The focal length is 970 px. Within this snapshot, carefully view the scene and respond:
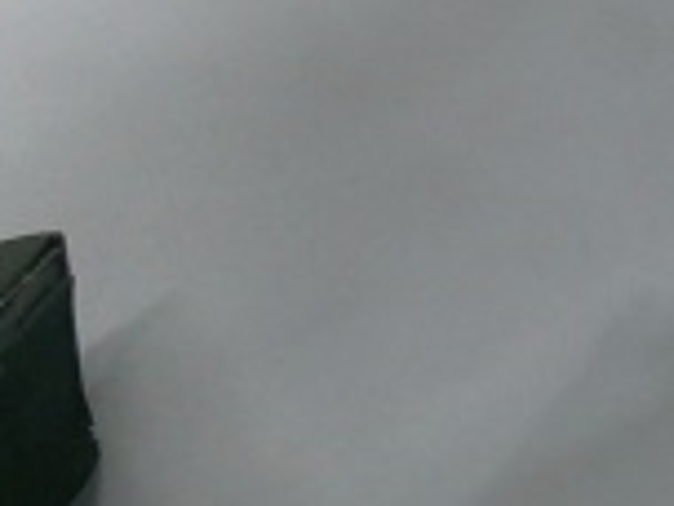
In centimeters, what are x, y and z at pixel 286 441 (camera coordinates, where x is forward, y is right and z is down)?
(10.4, -0.6, 2.1)

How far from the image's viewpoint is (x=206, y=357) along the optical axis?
0.109m

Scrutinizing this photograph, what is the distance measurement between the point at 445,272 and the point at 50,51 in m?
0.060

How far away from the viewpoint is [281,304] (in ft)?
0.368

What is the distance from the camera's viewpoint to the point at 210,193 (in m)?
0.119

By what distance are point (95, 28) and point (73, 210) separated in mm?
28

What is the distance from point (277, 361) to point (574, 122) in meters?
0.049

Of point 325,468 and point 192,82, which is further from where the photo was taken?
point 192,82

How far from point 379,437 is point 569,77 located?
0.055 m

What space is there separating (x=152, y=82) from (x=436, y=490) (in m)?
0.064

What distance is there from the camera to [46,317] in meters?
0.085

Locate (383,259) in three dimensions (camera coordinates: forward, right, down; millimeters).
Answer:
(114, 6, 1)

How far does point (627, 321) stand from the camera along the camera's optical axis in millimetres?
110

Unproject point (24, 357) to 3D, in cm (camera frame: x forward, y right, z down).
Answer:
(8.0, -2.6, 0.9)

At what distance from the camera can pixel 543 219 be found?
0.383 feet

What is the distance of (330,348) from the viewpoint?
0.359ft

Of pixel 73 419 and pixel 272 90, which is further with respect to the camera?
pixel 272 90

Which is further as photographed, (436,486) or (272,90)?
(272,90)

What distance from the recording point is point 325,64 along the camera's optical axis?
128mm

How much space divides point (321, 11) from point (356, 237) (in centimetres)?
3.5

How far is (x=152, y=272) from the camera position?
0.374 ft
